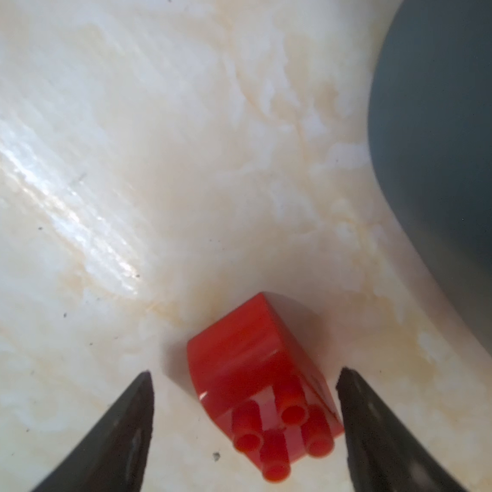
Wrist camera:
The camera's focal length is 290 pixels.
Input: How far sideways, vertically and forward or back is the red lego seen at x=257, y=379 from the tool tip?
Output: Should be 0.2 inches right, 0.3 inches up and 0.1 inches back.
